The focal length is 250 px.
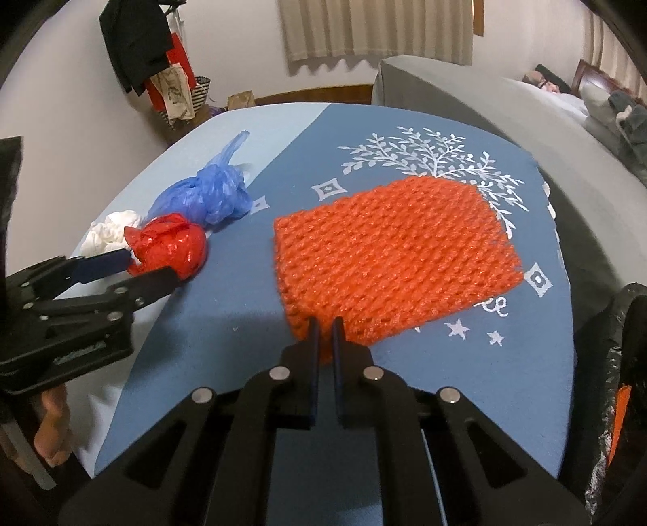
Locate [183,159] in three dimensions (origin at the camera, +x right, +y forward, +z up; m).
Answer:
(-0.214, 0.306, 0.160)

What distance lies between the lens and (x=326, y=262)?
5.39 inches

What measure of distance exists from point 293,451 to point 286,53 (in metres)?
2.129

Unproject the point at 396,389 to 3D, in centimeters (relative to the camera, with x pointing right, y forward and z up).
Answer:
(2.1, 6.6, -3.7)

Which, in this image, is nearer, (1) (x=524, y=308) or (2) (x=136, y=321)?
(1) (x=524, y=308)

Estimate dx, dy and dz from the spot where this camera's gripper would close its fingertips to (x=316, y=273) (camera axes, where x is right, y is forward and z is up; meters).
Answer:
(-0.006, 0.006, 0.032)

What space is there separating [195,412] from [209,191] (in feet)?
0.544

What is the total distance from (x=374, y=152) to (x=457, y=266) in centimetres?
17.0

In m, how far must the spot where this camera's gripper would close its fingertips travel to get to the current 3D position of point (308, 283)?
0.029

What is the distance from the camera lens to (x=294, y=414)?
6.1 cm

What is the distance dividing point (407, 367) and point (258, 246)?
13.2cm

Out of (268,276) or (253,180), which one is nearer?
(268,276)

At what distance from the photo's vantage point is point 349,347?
0.301ft

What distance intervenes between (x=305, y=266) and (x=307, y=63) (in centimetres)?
207.7

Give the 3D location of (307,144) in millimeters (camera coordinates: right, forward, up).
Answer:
(-21, 269, 144)

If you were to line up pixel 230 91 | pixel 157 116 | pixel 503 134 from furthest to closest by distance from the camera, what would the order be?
pixel 230 91, pixel 157 116, pixel 503 134

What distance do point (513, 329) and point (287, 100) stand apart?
85.20 inches

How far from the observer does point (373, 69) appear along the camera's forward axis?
5.015 feet

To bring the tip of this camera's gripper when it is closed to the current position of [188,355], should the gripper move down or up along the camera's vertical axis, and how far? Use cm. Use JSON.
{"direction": "down", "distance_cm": 2.1}

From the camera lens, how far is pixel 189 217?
0.578ft

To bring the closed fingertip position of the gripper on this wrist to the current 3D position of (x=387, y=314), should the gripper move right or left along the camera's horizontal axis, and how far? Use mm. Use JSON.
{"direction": "right", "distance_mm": 30}

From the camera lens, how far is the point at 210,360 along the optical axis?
0.434ft

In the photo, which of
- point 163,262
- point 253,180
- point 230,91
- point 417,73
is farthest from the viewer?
point 230,91

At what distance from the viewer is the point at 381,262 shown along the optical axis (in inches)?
5.24

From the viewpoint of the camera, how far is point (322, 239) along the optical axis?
0.477 ft

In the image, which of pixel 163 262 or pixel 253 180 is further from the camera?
pixel 253 180

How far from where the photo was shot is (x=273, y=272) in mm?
165
